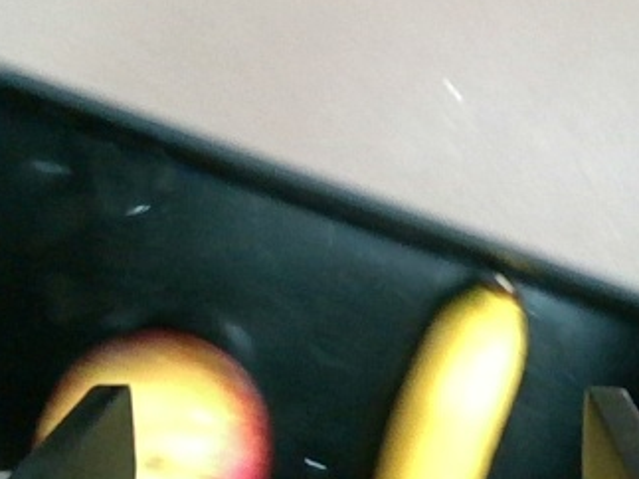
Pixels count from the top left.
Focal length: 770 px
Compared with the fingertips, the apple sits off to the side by 2.3 inches left.
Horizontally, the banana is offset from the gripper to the right.
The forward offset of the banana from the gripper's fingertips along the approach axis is 5.7 inches.
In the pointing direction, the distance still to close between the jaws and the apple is 3.3 inches.
